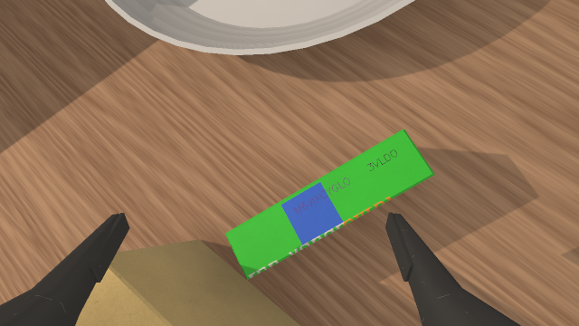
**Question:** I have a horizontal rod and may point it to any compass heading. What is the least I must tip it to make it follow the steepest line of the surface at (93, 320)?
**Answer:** Roughly 0 degrees

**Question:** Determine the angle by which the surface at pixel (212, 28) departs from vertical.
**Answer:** Roughly 49 degrees

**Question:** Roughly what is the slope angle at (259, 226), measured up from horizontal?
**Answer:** Roughly 0 degrees

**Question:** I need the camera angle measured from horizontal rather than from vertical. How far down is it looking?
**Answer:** Roughly 75 degrees

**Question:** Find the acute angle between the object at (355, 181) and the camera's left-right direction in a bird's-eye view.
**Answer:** Roughly 29 degrees

